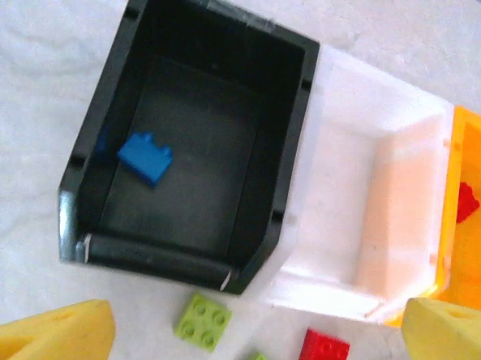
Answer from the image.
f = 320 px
Q: To stop the red lego at (464, 203) from being pushed sideways into the green lego at (201, 322), which side of the red lego at (464, 203) should a stopper go on, left or right, as the camera sees it? Answer in JSON.
A: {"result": "left"}
Q: For the blue lego at (147, 156) to have a smaller x coordinate than the red lego at (464, 203), which way must the x-axis increase across the image: right or left? Answer in JSON.
A: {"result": "right"}
Q: If the gripper ignored the item closer to the image's bottom edge, which of the blue lego at (147, 156) or the green lego at (201, 322) would it pick? Answer in JSON.
A: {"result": "the blue lego"}
Q: With a gradient filter shading the upper part of the frame, which of the blue lego at (147, 156) or the green lego at (201, 322) receives heavier shading? Answer in JSON.
A: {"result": "the blue lego"}
Q: Suppose the blue lego at (147, 156) and a cup placed at the exact middle of the image trade positions. Which way does the blue lego at (147, 156) travel, left or right? Answer in JSON.
A: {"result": "right"}
